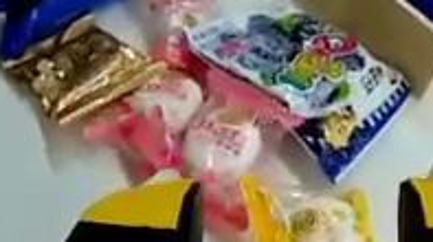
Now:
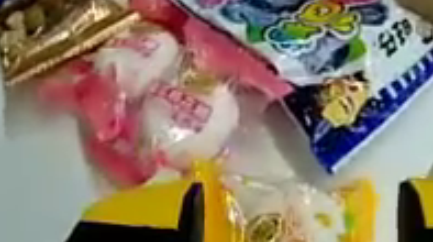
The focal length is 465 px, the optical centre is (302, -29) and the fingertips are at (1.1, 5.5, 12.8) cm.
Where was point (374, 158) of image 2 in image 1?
[363, 173]
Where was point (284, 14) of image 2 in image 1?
[284, 63]
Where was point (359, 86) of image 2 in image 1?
[349, 117]
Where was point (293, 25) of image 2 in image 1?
[294, 71]
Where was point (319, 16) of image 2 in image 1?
[312, 64]
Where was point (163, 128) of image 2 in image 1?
[210, 154]
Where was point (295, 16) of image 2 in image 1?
[293, 64]
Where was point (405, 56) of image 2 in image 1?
[379, 94]
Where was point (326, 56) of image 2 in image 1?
[324, 95]
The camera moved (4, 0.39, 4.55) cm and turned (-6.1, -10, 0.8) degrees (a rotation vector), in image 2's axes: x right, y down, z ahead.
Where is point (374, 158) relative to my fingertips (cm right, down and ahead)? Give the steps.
Same point in image 1: (363, 173)
Lens distortion: noticeable, but triangulation still works here
Corrected for the turn = (363, 173) rotated by (6.1, 10, -0.8) degrees = (447, 122)
Parallax in x = 447 - 374 = 73 px
Pixels from centre = 447 - 302 = 145 px
Depth = (focal length × move right - pixels from centre × move ahead) / parallax = (465 × 4 - 145 × 4.55) / 73 = (1860 - 659.75) / 73 = 1200.25 / 73 = 16.4 cm
Right of the camera ≈ 2.7 cm
Down from the camera ≈ 7.1 cm
From the fingertips = (right, down, depth) - fingertips = (2.7, 7.1, 16.4) - (1.1, 5.5, 12.8) = (1.6, 1.6, 3.6) cm
Between the fingers? no
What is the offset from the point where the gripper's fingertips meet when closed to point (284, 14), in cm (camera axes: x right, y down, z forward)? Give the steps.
Same point in image 1: (284, 63)
Lens distortion: small
Corrected for the turn = (284, 63) rotated by (6.1, 10, -0.8) degrees = (366, 13)
Parallax in x = 366 - 284 = 82 px
Pixels from centre = 366 - 302 = 64 px
Depth = (focal length × move right - pixels from centre × move ahead) / parallax = (465 × 4 - 64 × 4.55) / 82 = (1860 - 291.2) / 82 = 1568.8 / 82 = 19.1 cm
Right of the camera = (x - centre x) × depth / focal length = (284 - 302) × 19.1 / 465 = -0.7 cm
Down from the camera = (y - centre y) × depth / focal length = (14 - (-29)) × 19.1 / 465 = 1.8 cm
From the fingertips = (right, down, depth) - fingertips = (-0.7, 1.8, 19.1) - (1.1, 5.5, 12.8) = (-1.8, -3.7, 6.3) cm
Between the fingers? no
